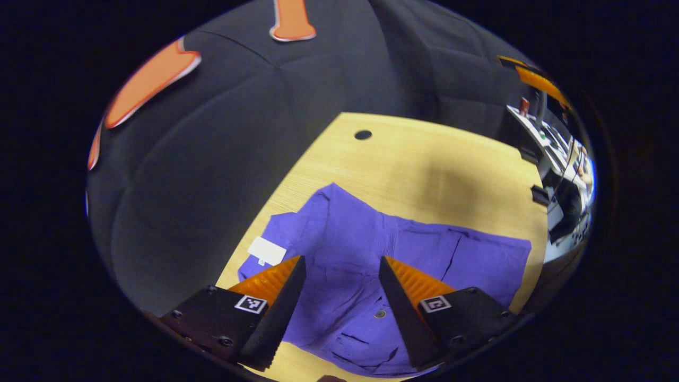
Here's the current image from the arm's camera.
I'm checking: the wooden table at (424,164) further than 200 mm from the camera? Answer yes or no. yes
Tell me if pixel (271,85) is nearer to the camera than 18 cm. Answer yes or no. no
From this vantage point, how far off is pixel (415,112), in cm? 65.4 cm
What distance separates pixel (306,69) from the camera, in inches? 12.8 in
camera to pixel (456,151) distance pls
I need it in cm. 40.2 cm
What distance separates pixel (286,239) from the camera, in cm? 34.4 cm
